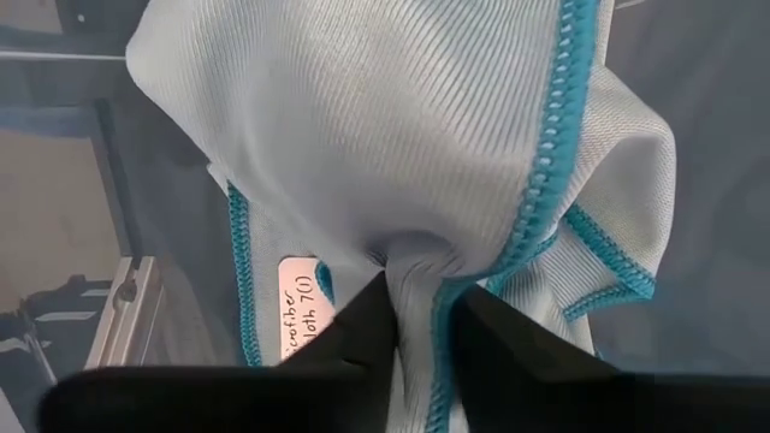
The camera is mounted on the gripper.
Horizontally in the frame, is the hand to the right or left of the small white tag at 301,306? Right.
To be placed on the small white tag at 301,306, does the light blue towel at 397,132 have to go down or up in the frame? Down.
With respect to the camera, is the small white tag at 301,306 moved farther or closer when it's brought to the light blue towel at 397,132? Closer.
